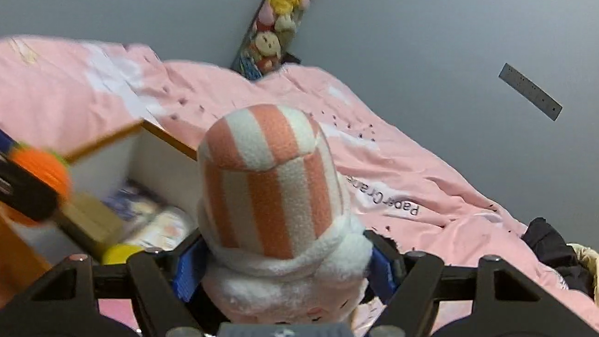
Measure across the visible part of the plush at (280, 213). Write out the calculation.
Real size ≈ 5.3 cm
Endpoints: (198, 215), (353, 212)
Size in the image = sqrt((353 - 198)^2 + (215 - 212)^2) = 155 px
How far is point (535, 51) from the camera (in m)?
1.43
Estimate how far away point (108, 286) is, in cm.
8.0
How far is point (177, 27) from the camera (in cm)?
155.7
